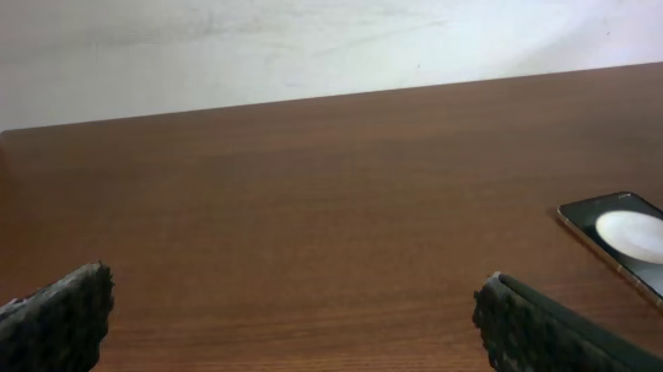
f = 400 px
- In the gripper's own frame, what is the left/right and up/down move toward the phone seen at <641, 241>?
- 24.9 cm to the right, 11.4 cm down
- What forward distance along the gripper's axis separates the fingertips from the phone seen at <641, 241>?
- 16.1 cm
